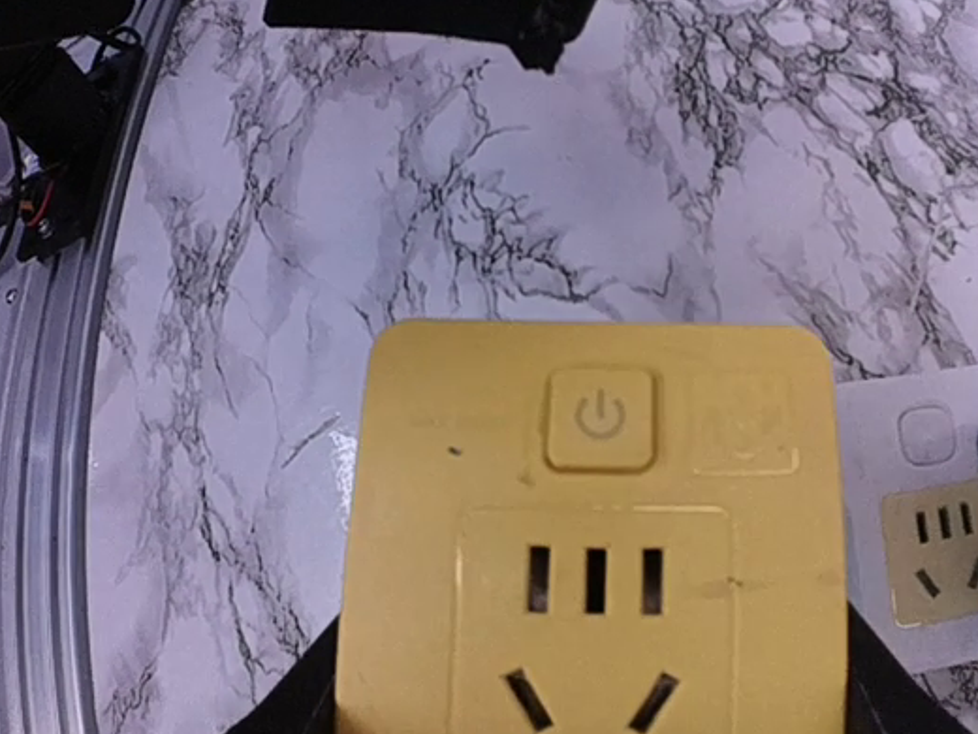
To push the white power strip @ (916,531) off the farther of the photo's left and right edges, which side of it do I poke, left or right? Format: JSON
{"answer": "right"}

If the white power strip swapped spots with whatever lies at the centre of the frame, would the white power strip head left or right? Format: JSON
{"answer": "left"}

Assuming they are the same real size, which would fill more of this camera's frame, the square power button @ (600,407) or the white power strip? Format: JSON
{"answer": "the square power button"}

